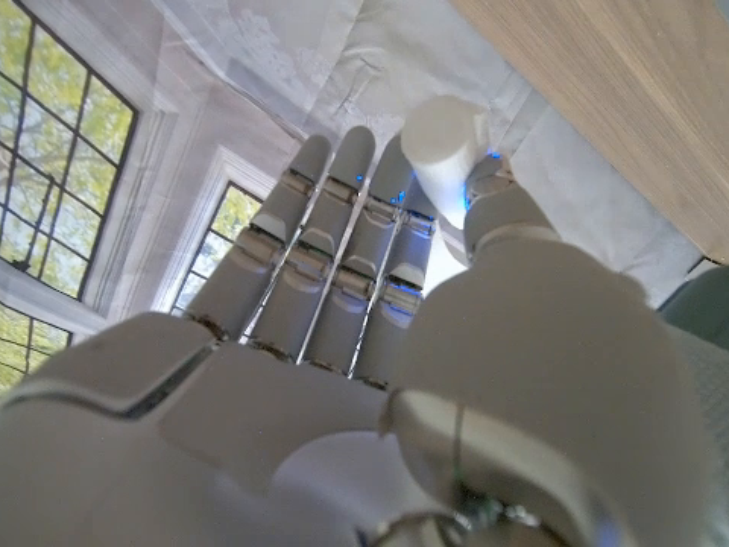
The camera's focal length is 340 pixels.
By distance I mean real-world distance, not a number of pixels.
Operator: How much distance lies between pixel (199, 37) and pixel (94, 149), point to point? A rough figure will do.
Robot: 18 cm
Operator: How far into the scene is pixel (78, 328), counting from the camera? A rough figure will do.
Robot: 49 cm
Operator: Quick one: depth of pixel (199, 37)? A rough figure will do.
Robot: 36 cm
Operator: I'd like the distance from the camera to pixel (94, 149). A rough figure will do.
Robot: 38 cm
